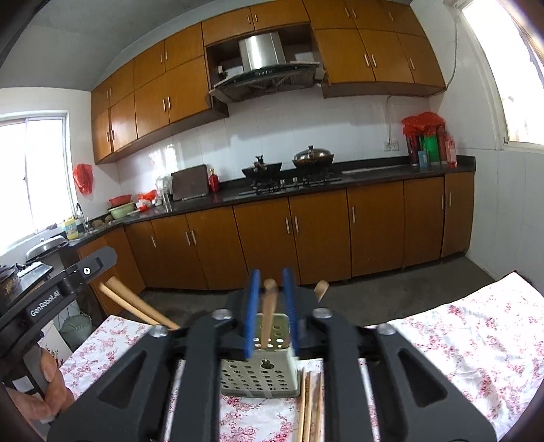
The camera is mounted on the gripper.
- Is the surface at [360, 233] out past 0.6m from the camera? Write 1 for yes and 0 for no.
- 1
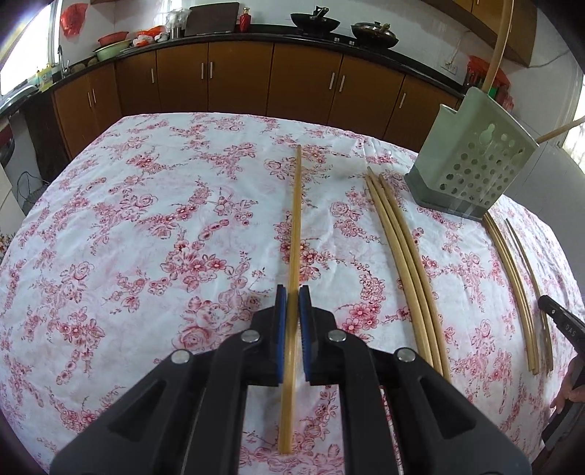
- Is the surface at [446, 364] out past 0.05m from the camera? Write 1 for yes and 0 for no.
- 1
